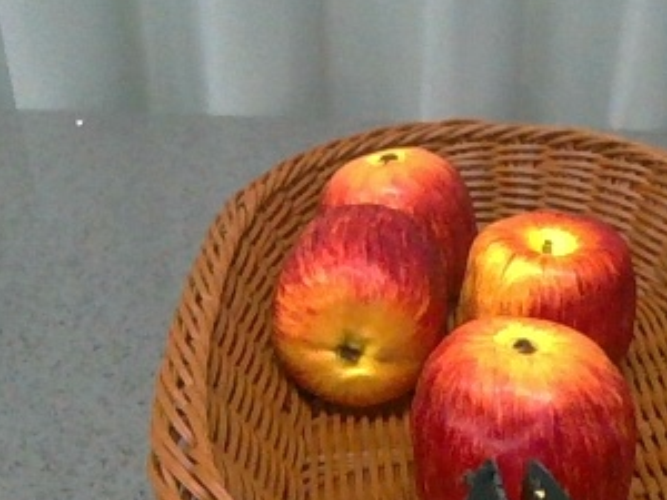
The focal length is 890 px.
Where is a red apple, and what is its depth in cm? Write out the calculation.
Location: (514, 392)
Edge pixels: (412, 437), (634, 437)
Apparent size = 634 - 412 = 222 px
Physical size ~ 6.4 cm
Depth = focal length * physical size / apparent size = 890 * 6.4 / 222 = 25.7 cm
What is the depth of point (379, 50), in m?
0.659
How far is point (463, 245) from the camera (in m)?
0.367
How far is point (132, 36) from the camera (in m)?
0.670
